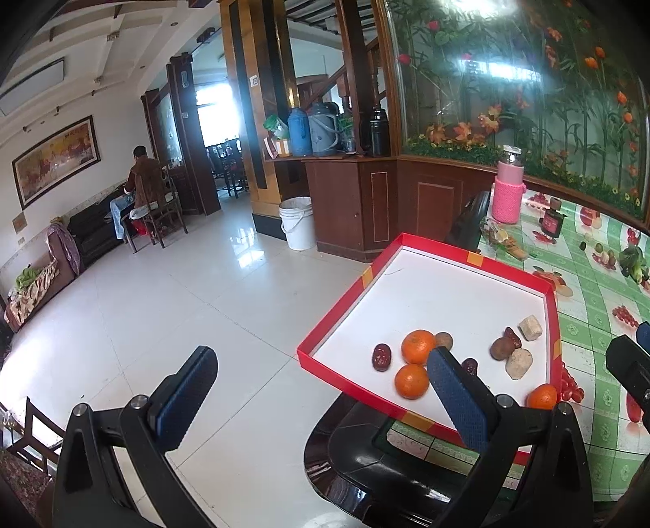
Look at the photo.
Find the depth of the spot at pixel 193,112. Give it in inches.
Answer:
about 100 in
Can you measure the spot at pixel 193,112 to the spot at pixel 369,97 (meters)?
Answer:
about 2.63 m
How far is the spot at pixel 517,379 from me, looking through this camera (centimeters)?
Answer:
about 18 cm
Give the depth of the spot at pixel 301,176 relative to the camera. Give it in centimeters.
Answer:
about 207 cm
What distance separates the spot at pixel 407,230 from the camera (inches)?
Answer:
about 63 in
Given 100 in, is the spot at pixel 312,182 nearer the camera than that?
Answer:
yes
